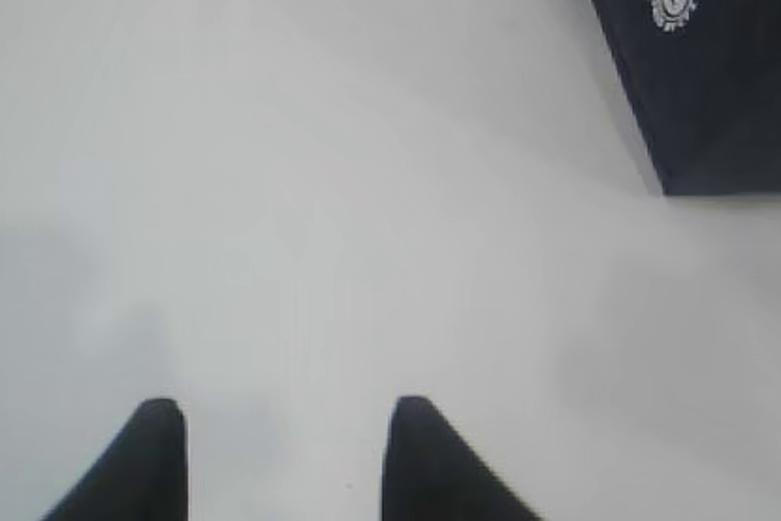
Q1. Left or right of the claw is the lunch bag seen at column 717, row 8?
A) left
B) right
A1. B)

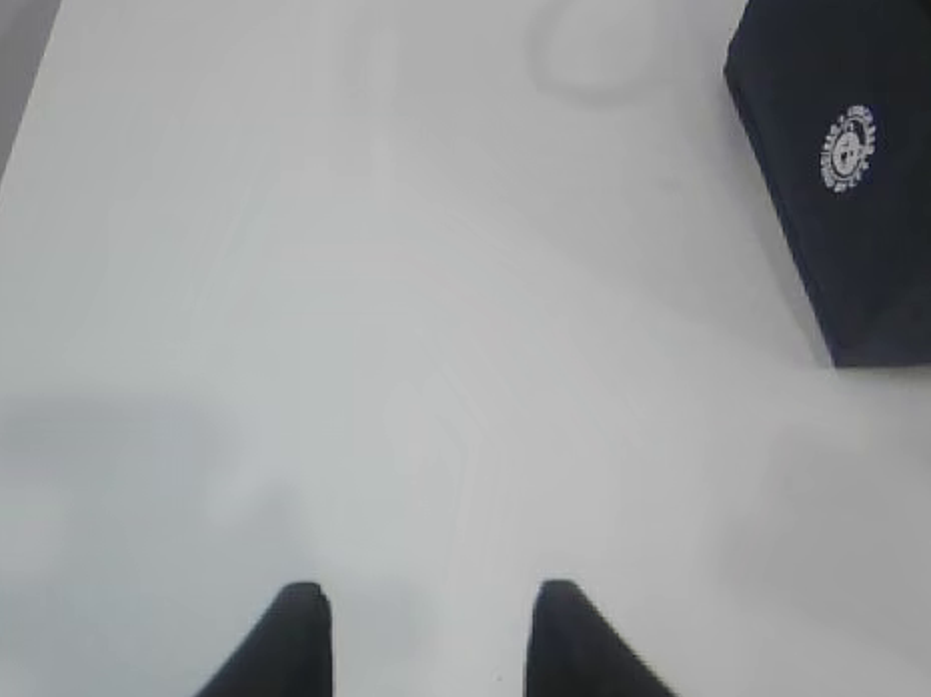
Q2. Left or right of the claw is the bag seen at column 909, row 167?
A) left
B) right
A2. B)

